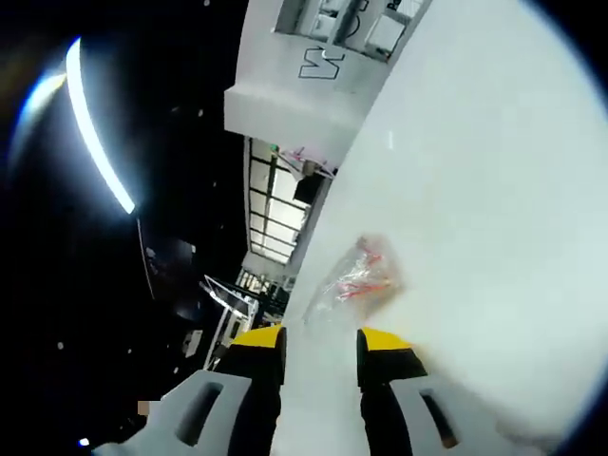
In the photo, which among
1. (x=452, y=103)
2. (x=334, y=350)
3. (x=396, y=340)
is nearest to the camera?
(x=396, y=340)

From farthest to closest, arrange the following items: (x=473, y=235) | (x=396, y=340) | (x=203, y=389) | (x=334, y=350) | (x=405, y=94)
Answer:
1. (x=405, y=94)
2. (x=334, y=350)
3. (x=473, y=235)
4. (x=396, y=340)
5. (x=203, y=389)

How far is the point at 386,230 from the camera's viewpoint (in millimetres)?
264

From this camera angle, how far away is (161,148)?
6.142 ft

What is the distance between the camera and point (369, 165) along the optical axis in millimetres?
496

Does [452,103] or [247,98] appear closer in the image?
[452,103]

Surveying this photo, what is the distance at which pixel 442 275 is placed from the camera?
0.419ft

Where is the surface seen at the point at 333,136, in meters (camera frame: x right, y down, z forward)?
(0.263, -1.353, 2.492)

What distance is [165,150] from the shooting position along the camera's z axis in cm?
194.9

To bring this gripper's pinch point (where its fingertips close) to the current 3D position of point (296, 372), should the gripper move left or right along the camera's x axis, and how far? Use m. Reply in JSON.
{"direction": "left", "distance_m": 0.053}

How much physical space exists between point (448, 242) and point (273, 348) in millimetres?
143

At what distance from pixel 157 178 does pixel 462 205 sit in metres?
3.027

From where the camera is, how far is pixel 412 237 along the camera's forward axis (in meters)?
0.191

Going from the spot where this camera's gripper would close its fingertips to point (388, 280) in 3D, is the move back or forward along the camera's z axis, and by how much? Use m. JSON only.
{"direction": "forward", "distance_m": 0.081}

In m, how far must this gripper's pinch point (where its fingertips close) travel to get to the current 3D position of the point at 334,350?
0.176

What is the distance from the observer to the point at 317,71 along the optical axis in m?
1.805

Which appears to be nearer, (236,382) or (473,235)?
(236,382)

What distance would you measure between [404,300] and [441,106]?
247mm

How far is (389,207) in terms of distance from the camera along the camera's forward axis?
276mm

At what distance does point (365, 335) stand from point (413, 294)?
0.298 feet

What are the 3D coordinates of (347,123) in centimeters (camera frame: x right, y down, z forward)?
(42.1, -145.5, 227.9)

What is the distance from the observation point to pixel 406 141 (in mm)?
287

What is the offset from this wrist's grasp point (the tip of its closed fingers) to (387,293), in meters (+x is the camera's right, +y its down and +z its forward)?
(0.066, 0.006, 0.071)

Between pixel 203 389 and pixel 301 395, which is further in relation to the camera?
pixel 301 395

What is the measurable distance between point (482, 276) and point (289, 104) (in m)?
2.794

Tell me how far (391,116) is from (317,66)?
85.16 inches

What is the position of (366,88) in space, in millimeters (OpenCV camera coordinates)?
(607, -1729, 1844)
